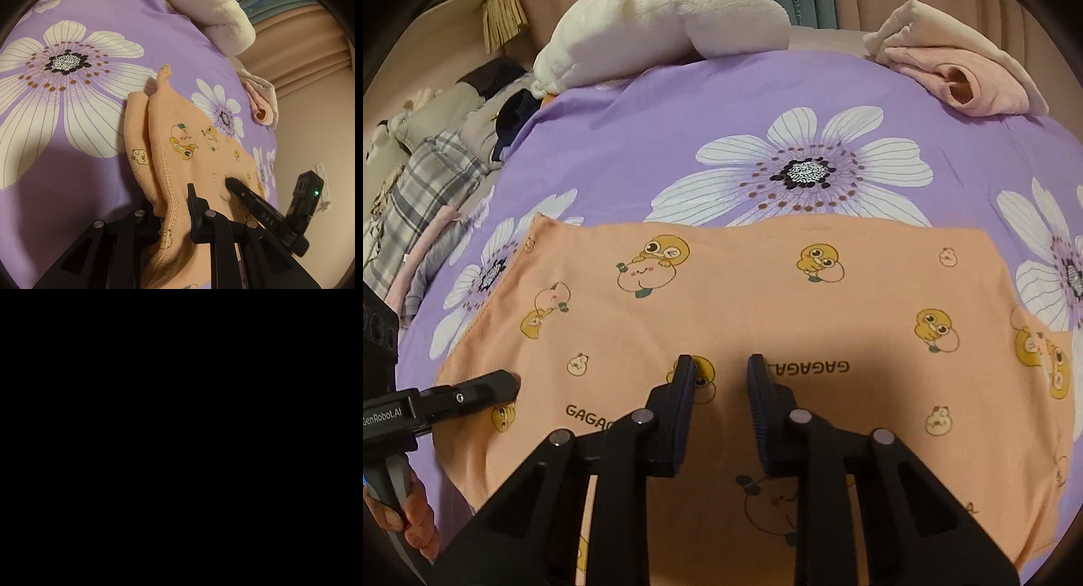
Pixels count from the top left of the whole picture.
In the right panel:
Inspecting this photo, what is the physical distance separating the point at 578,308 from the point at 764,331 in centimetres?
11.0

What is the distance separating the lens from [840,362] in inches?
4.20

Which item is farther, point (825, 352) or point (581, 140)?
point (581, 140)

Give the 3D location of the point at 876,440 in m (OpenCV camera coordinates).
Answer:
(0.045, 0.043, 0.064)

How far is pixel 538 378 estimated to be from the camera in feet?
0.405

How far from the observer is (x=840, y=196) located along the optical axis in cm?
18.0

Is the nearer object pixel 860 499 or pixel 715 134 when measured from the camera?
pixel 860 499

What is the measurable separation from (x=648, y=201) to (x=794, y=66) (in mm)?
270

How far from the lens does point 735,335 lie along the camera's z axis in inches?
4.88

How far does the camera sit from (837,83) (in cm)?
24.4

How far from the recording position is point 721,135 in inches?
10.45

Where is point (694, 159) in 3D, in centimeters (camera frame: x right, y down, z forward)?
(-2.9, -13.4, 25.0)

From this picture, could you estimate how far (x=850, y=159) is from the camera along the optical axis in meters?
0.202

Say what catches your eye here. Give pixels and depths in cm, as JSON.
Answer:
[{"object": "purple floral bedsheet", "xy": [642, 136], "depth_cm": 30.0}]

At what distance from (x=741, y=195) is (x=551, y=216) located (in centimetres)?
21.2

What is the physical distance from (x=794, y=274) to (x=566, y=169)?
356 millimetres

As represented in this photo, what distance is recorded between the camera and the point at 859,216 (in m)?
0.166

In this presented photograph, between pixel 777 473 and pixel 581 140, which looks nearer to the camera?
pixel 777 473
